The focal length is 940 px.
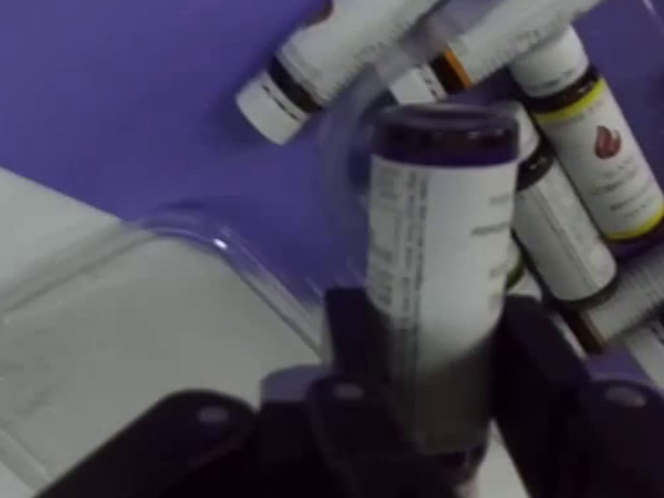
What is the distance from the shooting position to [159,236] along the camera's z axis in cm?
32.4

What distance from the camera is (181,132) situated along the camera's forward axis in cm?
30.6

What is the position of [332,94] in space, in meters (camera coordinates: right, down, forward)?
(0.000, -0.047, 0.286)

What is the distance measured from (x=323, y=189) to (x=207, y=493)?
0.22 meters

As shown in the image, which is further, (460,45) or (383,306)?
(460,45)

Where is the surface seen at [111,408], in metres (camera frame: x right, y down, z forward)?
(-0.085, 0.061, 0.355)

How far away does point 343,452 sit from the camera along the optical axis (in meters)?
0.11

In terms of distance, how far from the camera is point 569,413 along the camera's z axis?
133 millimetres

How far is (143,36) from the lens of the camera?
11.42 inches

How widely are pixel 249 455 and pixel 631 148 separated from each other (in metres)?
0.23

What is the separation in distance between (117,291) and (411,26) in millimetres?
138

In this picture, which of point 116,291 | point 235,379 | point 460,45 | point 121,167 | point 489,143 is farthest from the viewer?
point 235,379

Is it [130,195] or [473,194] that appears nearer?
[473,194]

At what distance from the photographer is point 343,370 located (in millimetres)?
141

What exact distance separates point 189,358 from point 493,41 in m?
0.16

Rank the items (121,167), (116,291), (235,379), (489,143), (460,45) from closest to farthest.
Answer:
(489,143)
(460,45)
(121,167)
(116,291)
(235,379)

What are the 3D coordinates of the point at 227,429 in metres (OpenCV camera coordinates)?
(-0.013, 0.022, 0.116)

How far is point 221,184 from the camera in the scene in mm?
317

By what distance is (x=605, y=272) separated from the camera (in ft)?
1.08

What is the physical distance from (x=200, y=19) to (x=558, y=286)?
15.1cm

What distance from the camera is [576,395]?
0.13m

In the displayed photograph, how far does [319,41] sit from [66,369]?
0.16 metres

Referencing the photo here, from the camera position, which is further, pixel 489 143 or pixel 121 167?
pixel 121 167
